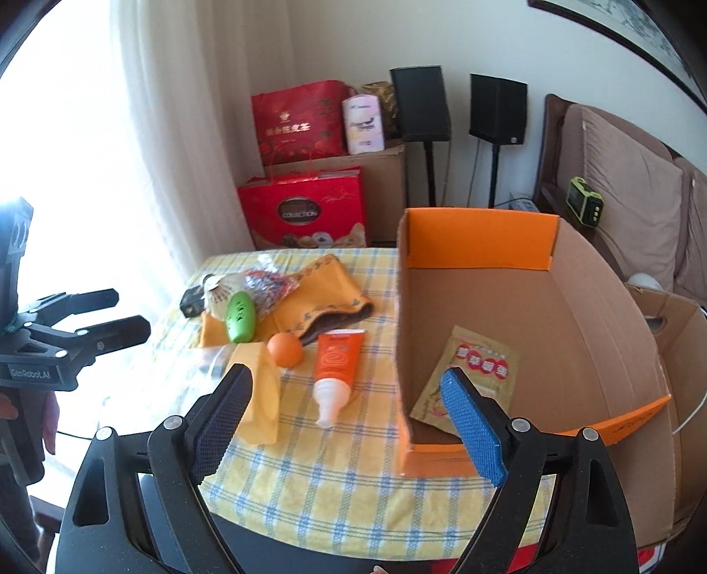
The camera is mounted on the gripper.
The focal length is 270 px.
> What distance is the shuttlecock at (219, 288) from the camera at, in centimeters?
Depth: 32.5 centimeters.
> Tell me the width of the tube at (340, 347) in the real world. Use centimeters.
It measures about 3.7 centimeters.
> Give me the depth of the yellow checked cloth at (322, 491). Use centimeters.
The yellow checked cloth at (322, 491) sits about 18.2 centimeters away.
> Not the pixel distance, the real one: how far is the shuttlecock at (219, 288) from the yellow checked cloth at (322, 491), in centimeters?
26.5 centimeters
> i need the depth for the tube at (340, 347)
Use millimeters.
Estimated at 274 millimeters.
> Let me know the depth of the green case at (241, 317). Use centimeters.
Its depth is about 30.8 centimeters.
